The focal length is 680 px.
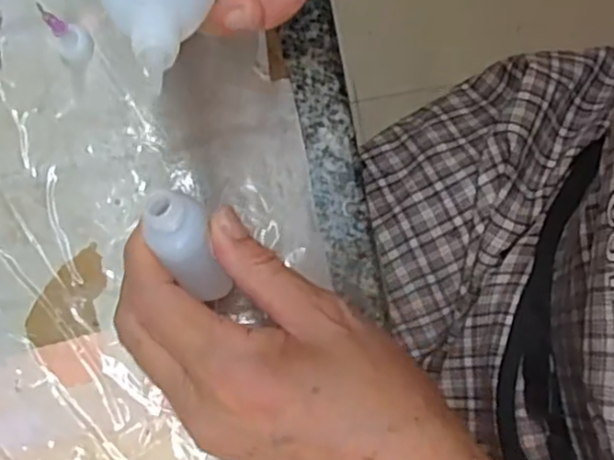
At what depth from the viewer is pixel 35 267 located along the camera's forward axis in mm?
306

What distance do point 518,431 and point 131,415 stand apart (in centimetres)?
19.5

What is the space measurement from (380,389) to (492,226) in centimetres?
18.3

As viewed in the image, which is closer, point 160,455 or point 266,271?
point 266,271

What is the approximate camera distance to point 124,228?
12.24 inches

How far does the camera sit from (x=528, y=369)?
0.359m

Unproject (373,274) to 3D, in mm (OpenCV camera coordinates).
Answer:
(30, 20, 315)

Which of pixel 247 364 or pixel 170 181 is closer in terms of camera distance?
pixel 247 364

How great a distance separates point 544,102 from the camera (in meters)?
0.391

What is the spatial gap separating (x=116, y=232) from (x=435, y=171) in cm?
19.1

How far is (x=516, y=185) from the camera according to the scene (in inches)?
14.97

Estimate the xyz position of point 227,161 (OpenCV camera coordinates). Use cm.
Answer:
(-3.7, -3.2, 31.6)

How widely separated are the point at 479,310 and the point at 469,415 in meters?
0.059

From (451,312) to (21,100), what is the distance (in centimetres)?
26.2

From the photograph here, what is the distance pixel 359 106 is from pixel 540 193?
0.741 metres

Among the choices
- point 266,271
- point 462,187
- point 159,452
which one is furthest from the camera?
point 462,187

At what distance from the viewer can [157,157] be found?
0.315m

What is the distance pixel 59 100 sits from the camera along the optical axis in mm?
318

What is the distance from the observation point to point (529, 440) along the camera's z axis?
352 mm

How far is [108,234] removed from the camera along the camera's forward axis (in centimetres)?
31.0

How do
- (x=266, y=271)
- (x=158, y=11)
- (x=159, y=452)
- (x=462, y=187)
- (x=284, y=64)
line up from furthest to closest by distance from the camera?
1. (x=462, y=187)
2. (x=284, y=64)
3. (x=159, y=452)
4. (x=266, y=271)
5. (x=158, y=11)

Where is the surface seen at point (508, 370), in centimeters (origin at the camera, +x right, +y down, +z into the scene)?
(10.5, 7.4, 36.4)

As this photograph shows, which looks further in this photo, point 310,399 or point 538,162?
point 538,162
